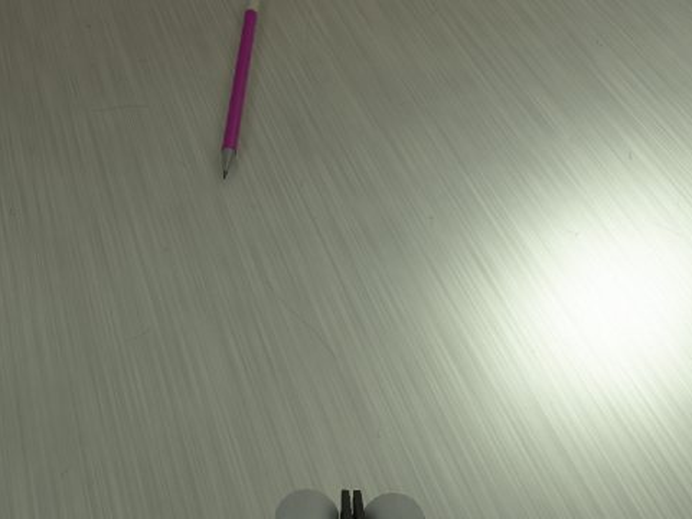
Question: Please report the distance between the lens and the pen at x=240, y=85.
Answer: Approx. 322 millimetres.

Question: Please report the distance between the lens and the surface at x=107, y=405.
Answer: Approx. 240 millimetres.

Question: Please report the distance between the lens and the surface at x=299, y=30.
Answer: Approx. 355 millimetres.

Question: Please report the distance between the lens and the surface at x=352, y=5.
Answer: Approx. 368 millimetres.

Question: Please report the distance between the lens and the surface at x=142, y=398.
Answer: Approx. 242 millimetres.

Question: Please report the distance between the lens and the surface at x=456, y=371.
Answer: Approx. 254 millimetres.

